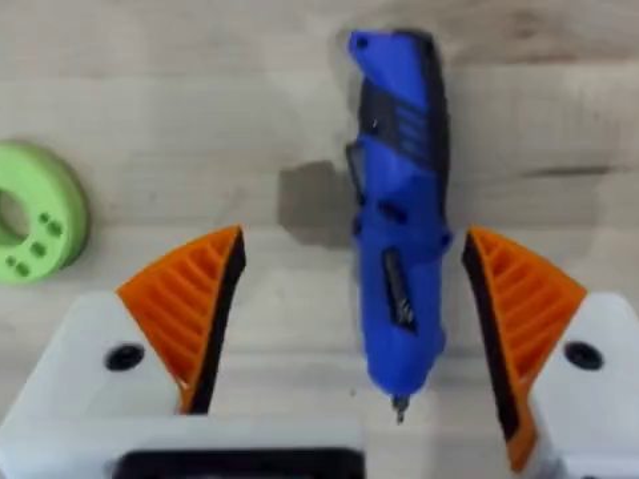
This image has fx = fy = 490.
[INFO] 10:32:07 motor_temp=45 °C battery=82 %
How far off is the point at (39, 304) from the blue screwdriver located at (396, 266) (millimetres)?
254

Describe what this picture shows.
A blue and black electric screwdriver lies on a wooden surface between two orange and white gripper fingers, with part of a green round object at the left.

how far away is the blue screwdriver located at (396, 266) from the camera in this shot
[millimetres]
256

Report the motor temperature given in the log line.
45 °C

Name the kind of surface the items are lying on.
A light wooden surface

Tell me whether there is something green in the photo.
Yes, there is a green ring-shaped object at the left edge.

